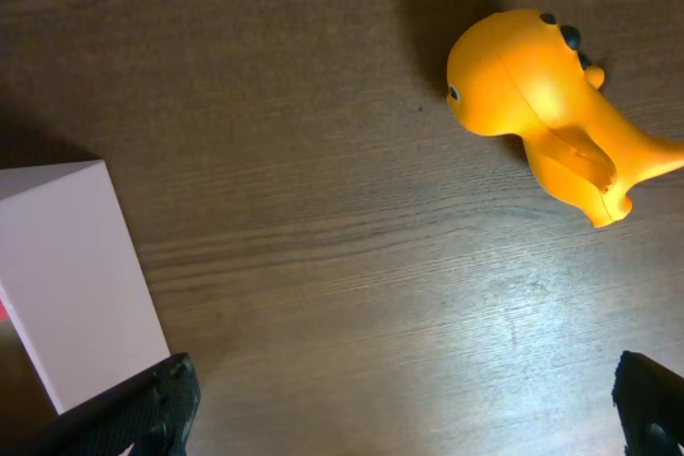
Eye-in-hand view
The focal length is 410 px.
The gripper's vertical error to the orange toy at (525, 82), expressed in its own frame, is 52 millimeters up.
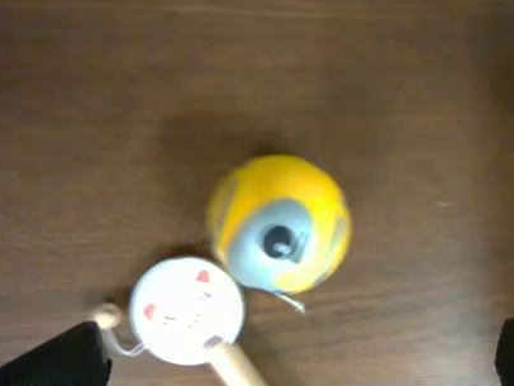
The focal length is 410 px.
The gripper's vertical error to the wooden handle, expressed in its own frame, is 82 millimeters down.
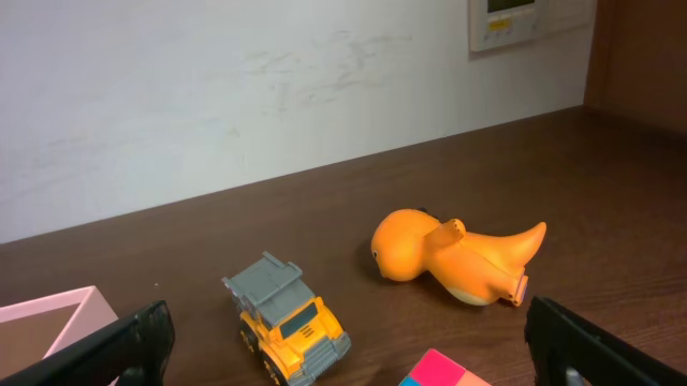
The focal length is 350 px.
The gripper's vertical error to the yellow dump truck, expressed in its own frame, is 131 millimeters down.
